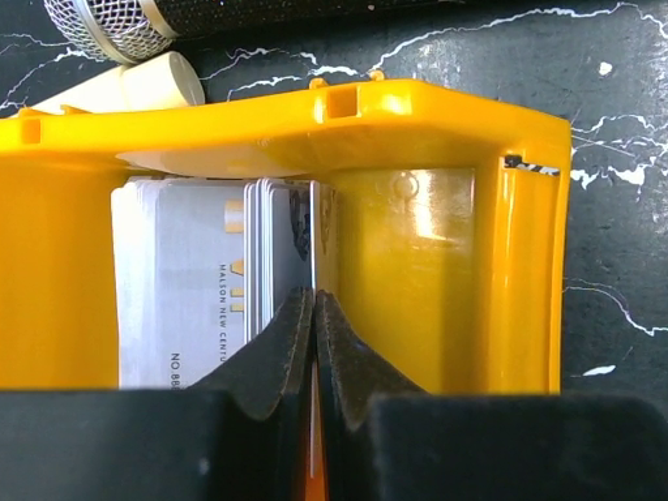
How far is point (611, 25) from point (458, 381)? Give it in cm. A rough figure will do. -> That's roughly 13 centimeters.
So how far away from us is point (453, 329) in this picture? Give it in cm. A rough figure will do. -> 19 centimeters.
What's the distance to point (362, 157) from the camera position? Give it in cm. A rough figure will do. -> Roughly 16 centimeters.
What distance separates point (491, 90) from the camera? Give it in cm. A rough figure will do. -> About 18 centimeters from the camera.
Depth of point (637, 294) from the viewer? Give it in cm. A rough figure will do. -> 17 centimeters, roughly.
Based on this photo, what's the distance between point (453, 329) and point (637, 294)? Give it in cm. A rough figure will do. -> My estimate is 6 centimeters.
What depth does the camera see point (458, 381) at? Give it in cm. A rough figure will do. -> I'd say 19 centimeters.
